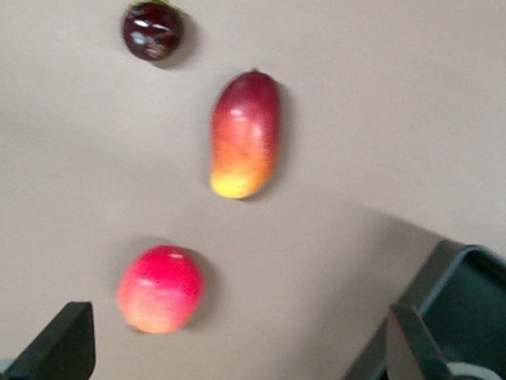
Input: how much to nudge the hand left or right for the dark fruit @ [155, 31]
Reply in plain English.
Output: Close to 102mm to the left.
Input: how much to nudge the hand left or right for the red round fruit @ [162, 289]
Reply in plain English.
Output: Close to 88mm to the left.
Input: Depth of the dark fruit @ [155, 31] from the viewer? Reply in plain English.
Output: I'd estimate 476mm.
Input: Is the mango @ [245, 134] less than 500mm away from the gripper tips or not? Return a boolean.
Output: true
Input: how about the dark fruit @ [155, 31], up or down from the gripper's centerline in the gripper cam? Reply in plain English.
Output: Camera frame says up.
